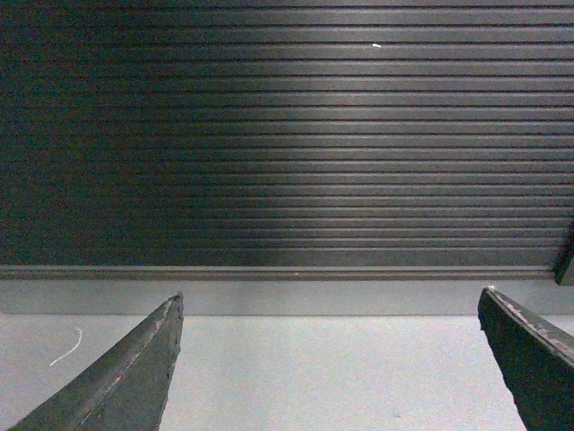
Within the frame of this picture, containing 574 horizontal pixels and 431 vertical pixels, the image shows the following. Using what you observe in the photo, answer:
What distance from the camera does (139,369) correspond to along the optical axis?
0.077 metres

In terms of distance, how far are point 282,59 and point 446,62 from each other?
0.243m

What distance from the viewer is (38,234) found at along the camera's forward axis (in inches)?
27.05

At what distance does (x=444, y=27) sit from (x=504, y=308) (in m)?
0.538

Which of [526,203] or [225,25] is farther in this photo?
[526,203]

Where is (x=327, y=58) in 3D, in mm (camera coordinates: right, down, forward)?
(51, -246, 534)

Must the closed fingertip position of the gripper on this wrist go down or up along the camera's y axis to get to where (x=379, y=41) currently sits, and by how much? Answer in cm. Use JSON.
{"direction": "up", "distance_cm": 28.5}

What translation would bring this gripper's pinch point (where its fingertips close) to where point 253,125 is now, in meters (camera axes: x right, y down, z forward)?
(-0.074, -0.182, 0.479)

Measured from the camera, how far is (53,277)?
29.11 inches

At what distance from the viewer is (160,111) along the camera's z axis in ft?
1.865

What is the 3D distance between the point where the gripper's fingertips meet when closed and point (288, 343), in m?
0.732

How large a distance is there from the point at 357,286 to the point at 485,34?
522 millimetres

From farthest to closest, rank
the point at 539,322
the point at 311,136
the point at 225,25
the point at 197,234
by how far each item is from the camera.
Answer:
the point at 197,234 > the point at 311,136 > the point at 225,25 > the point at 539,322

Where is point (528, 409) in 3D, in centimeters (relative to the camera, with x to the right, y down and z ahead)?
(5.3, 4.2, 8.0)

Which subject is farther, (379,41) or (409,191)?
(409,191)

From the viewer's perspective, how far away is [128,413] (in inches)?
2.93

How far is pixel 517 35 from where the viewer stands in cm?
50.8

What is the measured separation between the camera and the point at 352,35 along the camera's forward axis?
51.2cm

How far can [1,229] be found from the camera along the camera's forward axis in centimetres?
68.3

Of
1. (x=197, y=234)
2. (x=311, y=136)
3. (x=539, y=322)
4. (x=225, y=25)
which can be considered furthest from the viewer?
(x=197, y=234)

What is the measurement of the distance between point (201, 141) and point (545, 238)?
65.6cm

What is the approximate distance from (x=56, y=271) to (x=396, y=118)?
0.721 m

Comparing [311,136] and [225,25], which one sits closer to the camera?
[225,25]

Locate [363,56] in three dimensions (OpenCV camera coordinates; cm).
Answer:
(10.2, -24.6, 52.6)

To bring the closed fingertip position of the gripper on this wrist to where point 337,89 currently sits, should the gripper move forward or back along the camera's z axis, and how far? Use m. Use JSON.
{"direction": "forward", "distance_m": 0.450}

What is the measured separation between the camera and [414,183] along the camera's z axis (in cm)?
63.2

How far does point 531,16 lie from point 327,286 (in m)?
0.585
